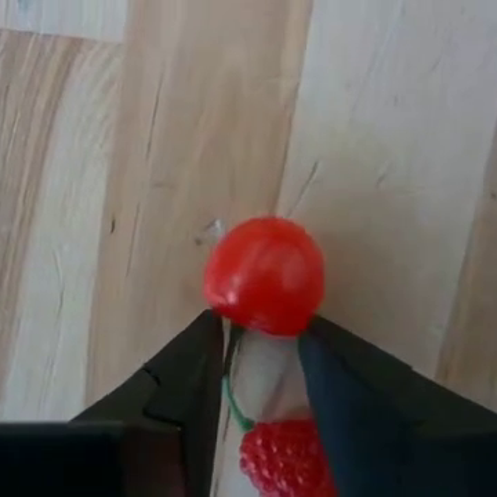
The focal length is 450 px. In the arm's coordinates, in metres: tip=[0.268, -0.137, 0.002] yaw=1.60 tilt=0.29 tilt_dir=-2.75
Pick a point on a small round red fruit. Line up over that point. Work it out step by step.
Small round red fruit: at (264, 275)
Where the gripper would land: (263, 330)
Offset right in the image ≈ 0.000 m
Offset up in the image ≈ 0.016 m
Image right, in the arm's axes = (cos(yaw), sin(yaw)) = (cos(1.60), sin(1.60)) = (-0.029, 1.000)
Image up, in the arm's axes = (-sin(yaw), cos(yaw)) = (-1.000, -0.029)
Move = offset right × image right + offset up × image up = 0.000 × (-0.029, 1.000) + 0.016 × (-1.000, -0.029) = (-0.016, 0.000) m
Goal = tip + move = (0.268, -0.137) + (-0.016, 0.000) = (0.252, -0.137) m
Length of the move = √((-0.016)² + 0.000²) = 0.016 m
Lined up already (within 0.02 m)? 0.016 < 0.02, so yes
